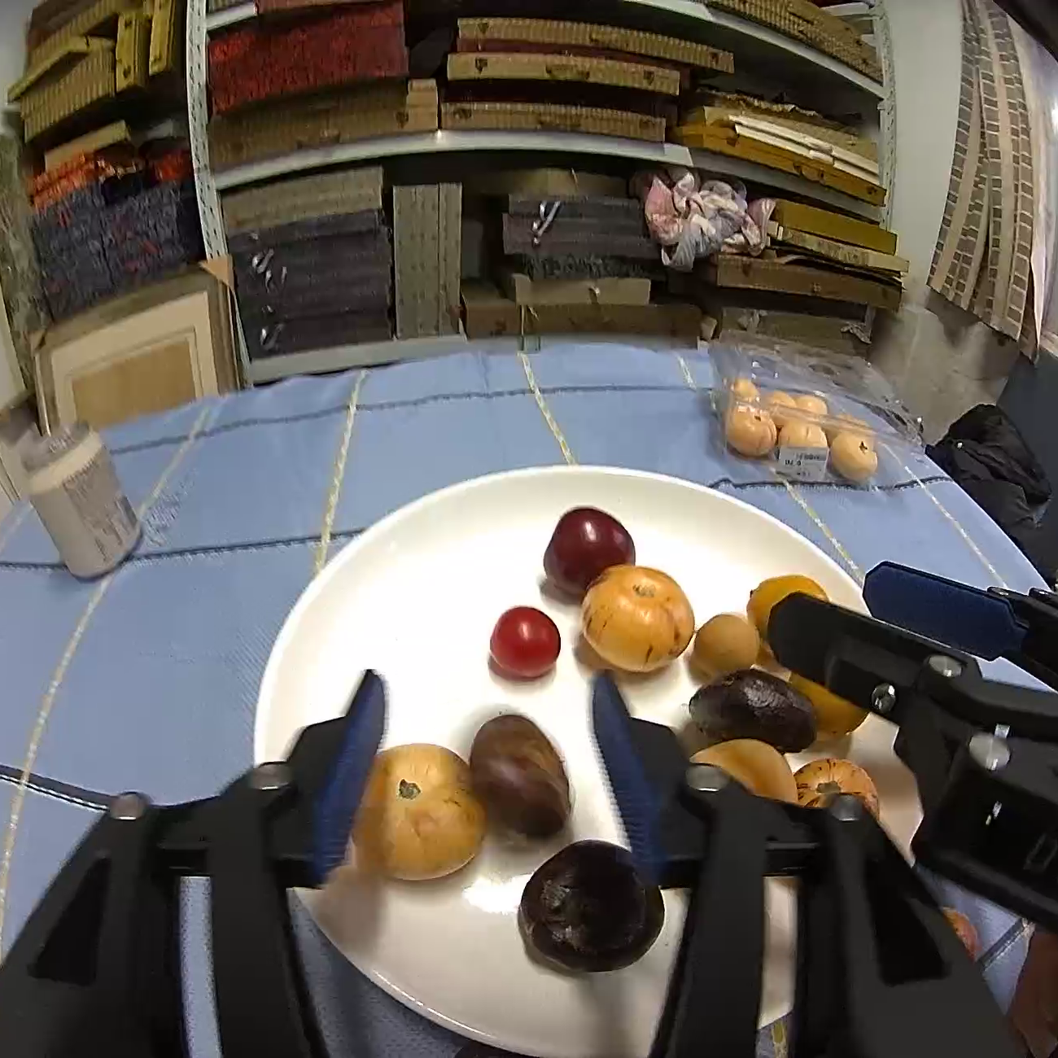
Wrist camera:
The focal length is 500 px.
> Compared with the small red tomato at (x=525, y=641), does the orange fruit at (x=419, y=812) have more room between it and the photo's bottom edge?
No.
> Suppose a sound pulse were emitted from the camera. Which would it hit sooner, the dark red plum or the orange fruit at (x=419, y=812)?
The orange fruit.
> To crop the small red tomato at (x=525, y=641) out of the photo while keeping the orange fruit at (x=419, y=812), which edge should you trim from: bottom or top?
Top.
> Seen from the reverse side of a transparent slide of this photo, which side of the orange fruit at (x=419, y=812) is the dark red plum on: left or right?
Left.
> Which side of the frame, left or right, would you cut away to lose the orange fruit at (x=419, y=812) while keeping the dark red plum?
Left.
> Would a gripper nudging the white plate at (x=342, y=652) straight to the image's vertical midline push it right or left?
Right.
